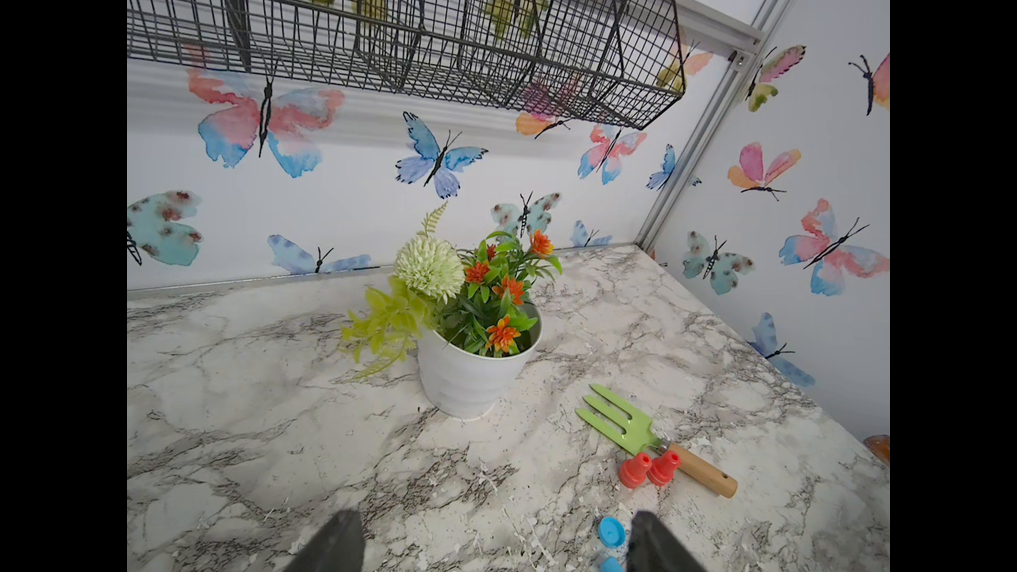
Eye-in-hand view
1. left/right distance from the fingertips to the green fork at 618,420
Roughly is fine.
That's 0.16 m right.
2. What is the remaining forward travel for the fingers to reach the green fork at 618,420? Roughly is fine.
Around 0.31 m forward.
